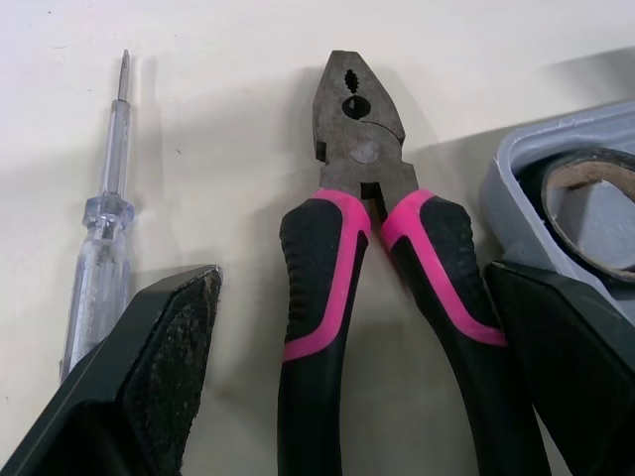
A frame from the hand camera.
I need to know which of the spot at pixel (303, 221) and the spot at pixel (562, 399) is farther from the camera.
The spot at pixel (303, 221) is more distant.
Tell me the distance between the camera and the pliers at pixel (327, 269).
Approximately 0.088 m.
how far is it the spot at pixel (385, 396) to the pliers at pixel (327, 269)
About 0.035 m, straight-line.
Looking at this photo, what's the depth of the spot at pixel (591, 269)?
Depth: 0.097 m.
